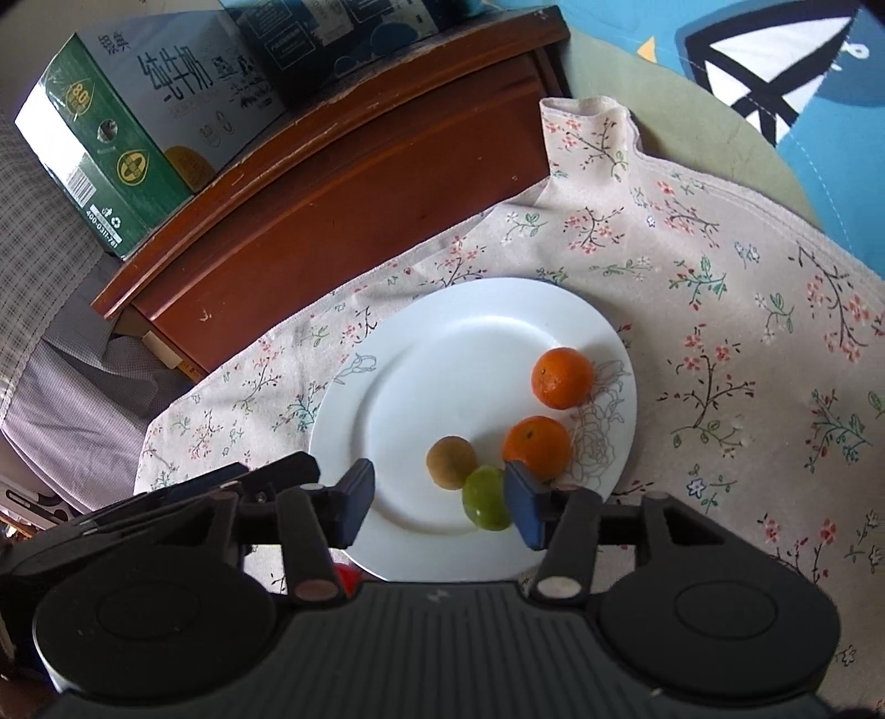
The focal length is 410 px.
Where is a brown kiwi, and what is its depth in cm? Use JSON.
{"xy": [451, 460], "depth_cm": 20.4}
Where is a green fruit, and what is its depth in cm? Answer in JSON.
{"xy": [485, 498], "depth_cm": 17.7}
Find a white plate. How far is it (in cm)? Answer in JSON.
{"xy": [420, 364], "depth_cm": 28.2}
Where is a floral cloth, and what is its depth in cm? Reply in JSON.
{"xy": [719, 309], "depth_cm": 20.4}
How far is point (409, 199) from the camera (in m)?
0.323
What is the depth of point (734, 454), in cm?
15.5
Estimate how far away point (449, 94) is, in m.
0.261
